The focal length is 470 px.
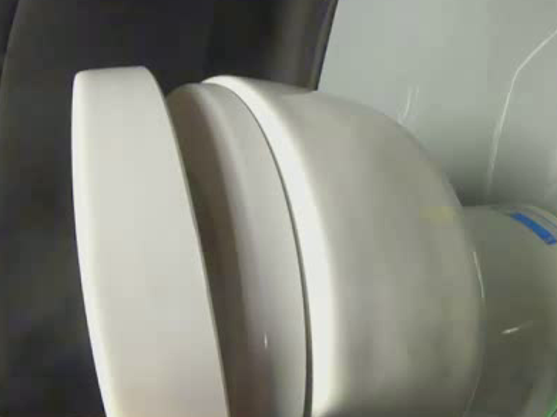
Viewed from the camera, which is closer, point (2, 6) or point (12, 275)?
point (2, 6)

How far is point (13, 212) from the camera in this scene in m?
0.763

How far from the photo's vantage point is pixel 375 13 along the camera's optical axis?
2.344 ft

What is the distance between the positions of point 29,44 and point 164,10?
0.820ft

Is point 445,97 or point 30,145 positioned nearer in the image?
point 445,97

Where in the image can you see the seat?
[242,241]

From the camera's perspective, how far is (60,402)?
940 mm

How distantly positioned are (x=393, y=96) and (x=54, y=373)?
951 mm

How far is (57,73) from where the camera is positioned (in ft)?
2.358

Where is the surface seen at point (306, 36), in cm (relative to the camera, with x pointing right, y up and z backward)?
(5.9, 40.9, -90.4)

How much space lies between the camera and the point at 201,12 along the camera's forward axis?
80.0cm

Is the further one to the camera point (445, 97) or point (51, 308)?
point (51, 308)

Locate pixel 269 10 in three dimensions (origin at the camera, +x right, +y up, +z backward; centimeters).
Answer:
(-1.6, 45.7, -86.0)

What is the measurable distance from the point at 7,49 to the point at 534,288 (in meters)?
0.834

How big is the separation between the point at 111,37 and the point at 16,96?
7.96 inches

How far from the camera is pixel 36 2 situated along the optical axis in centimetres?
65.5

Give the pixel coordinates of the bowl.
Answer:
[388, 298]

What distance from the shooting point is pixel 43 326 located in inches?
34.02

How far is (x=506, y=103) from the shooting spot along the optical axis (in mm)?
470
